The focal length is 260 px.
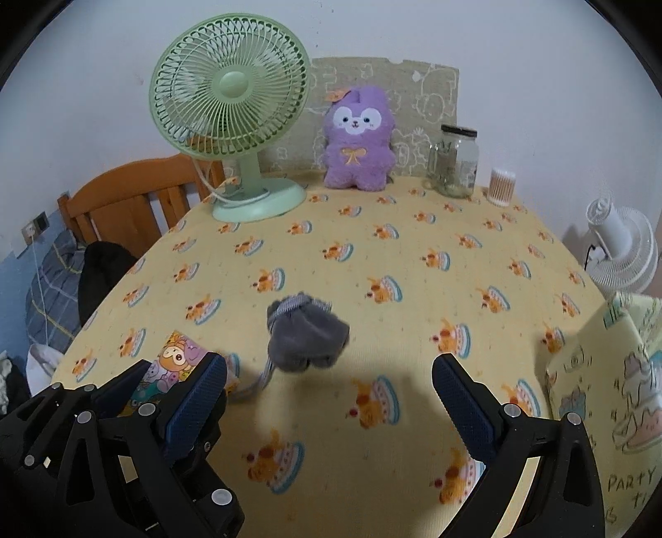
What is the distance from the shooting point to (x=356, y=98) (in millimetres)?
403

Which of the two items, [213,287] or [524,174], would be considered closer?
[213,287]

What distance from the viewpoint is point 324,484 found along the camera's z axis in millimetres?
115

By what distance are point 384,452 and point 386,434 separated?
0.013 m

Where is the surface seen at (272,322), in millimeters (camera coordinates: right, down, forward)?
(-41, 28, 179)

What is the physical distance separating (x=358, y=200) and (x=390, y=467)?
1.282 ft

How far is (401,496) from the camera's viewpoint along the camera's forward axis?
105 millimetres

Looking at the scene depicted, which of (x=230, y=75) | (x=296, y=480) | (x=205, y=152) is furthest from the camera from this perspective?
(x=205, y=152)

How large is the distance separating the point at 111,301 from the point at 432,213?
19.26 inches

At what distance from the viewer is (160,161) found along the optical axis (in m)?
0.522

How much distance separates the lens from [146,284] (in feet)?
0.880

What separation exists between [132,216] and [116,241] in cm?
17.7

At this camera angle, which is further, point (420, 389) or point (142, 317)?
point (142, 317)

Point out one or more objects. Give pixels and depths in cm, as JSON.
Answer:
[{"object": "table", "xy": [414, 232], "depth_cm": 32.8}, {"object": "grey fuzzy pouch", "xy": [306, 335], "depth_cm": 16.6}]

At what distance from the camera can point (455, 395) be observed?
8.5 cm

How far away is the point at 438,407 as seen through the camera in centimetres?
14.8

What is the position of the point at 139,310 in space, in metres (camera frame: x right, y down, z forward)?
(-0.217, 0.031, 0.232)

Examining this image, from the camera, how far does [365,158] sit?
415 millimetres
